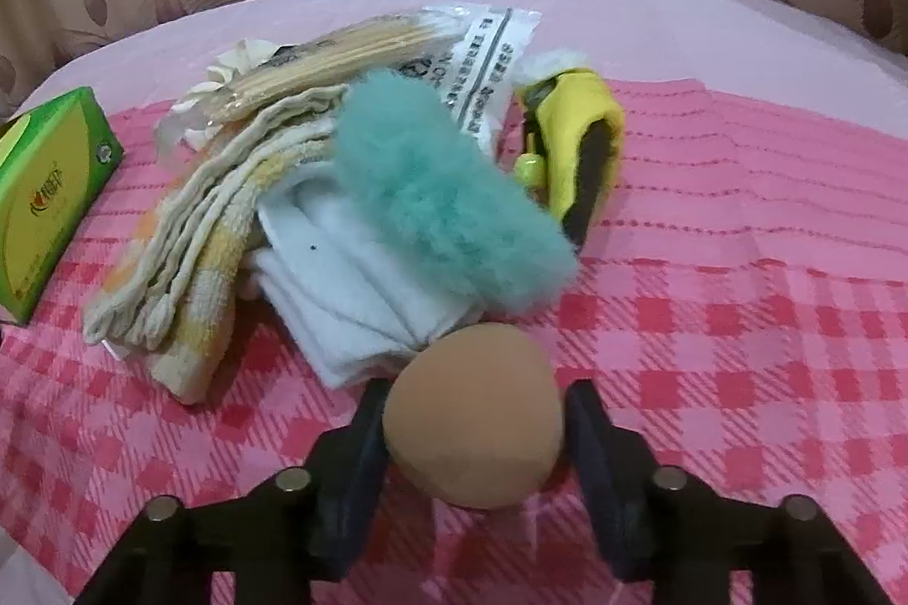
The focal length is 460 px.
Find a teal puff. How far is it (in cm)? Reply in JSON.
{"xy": [418, 178], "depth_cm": 10.1}
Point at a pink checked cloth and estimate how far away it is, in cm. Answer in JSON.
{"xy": [834, 310], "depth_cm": 13.8}
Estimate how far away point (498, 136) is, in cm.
19.3
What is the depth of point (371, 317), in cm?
11.3
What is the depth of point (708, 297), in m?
0.146
